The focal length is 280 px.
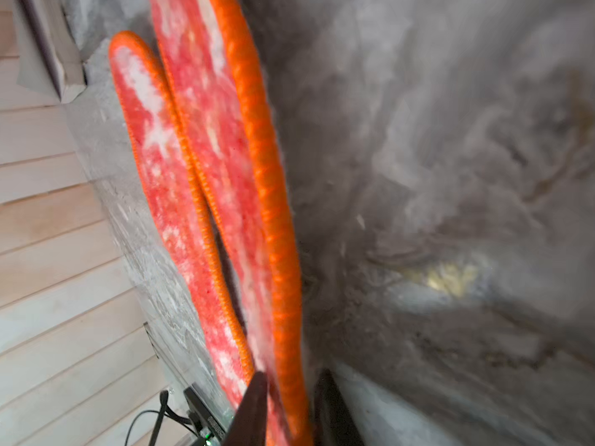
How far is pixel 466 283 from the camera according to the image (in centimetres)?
6.1

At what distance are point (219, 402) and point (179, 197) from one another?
0.790ft

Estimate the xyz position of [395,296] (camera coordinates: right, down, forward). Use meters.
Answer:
(0.026, 0.019, 0.077)

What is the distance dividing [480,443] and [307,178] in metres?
0.080

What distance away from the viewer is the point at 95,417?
0.560 metres

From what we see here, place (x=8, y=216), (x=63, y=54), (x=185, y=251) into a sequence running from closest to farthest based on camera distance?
(x=185, y=251) → (x=63, y=54) → (x=8, y=216)

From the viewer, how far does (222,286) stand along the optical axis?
14.0 centimetres

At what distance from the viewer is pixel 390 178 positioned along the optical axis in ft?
0.214

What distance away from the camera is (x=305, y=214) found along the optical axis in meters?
0.091

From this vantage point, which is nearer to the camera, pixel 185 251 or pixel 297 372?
pixel 297 372

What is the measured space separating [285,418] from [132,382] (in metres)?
0.673

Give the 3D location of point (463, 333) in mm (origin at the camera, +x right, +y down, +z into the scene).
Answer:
(38, 24, 66)

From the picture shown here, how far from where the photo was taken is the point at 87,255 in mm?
509

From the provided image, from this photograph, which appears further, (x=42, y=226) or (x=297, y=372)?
(x=42, y=226)

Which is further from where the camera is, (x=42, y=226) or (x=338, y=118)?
(x=42, y=226)

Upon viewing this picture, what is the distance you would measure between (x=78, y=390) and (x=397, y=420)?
673 mm

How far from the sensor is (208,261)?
138mm

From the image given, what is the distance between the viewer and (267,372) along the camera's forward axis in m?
0.095

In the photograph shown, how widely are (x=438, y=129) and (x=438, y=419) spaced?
2.94 inches

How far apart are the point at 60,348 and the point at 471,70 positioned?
68.9 cm

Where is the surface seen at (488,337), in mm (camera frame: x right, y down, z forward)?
(41, 23, 62)

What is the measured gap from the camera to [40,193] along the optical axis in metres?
0.455

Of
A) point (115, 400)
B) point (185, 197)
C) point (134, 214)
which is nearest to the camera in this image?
point (185, 197)
